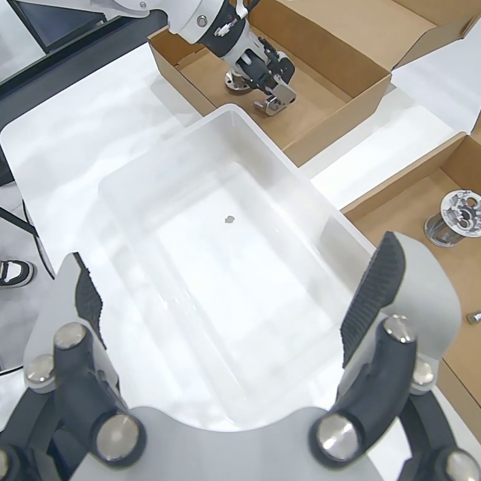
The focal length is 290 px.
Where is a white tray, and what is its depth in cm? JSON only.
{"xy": [248, 269], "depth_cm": 37.3}
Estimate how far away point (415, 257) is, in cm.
8.4
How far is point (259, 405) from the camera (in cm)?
31.4
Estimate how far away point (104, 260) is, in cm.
39.0
